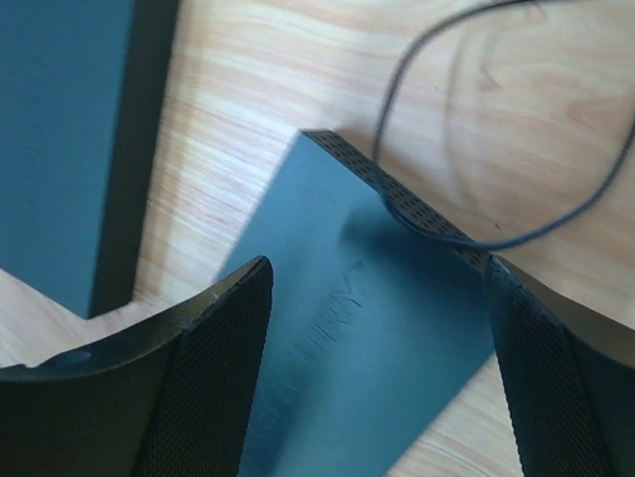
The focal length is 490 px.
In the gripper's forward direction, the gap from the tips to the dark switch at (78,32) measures 4 in.
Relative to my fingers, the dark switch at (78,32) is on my left.
